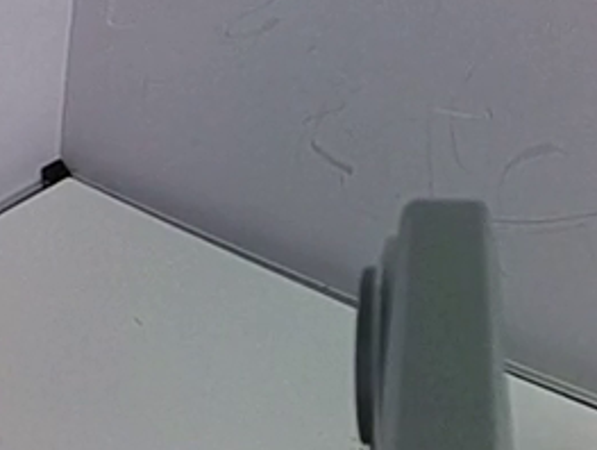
(1) Judge whether the surface at (191,317) lies more than 26 centimetres away from the camera.
(1) No (2) Yes
Solution: 2
(2) Which of the surface at (212,357) and the surface at (66,82) is at the greater distance from the camera?
(1) the surface at (212,357) (2) the surface at (66,82)
Solution: 2
(3) The surface at (76,387) further away than the surface at (141,282)?
(1) Yes (2) No
Solution: 2
(4) Give the depth of the surface at (371,135) relative to the camera.
(1) 30.3 centimetres (2) 65.9 centimetres
Solution: 2
